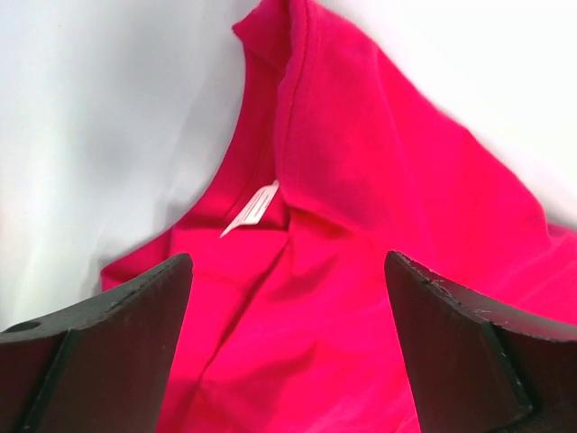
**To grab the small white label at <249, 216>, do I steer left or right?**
left

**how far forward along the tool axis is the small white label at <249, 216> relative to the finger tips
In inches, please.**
around 1.5 in

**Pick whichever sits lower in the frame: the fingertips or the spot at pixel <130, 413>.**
the spot at pixel <130, 413>

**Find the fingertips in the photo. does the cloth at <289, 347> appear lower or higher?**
lower

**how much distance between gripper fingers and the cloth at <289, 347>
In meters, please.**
around 0.099 m

